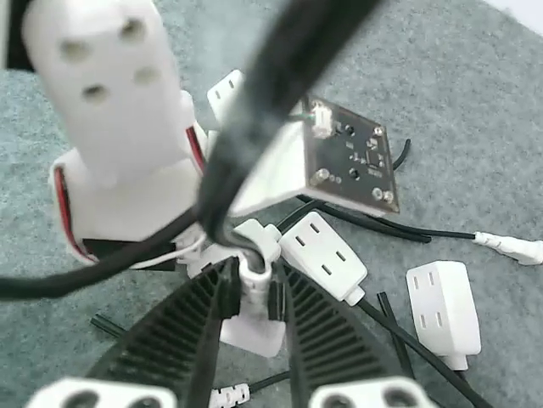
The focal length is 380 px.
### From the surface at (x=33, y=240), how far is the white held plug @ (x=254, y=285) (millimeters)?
170 millimetres

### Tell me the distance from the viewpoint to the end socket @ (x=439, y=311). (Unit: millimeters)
210 millimetres

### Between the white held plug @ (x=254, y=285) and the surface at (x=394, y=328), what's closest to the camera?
the white held plug @ (x=254, y=285)

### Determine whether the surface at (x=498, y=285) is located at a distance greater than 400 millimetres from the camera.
nope

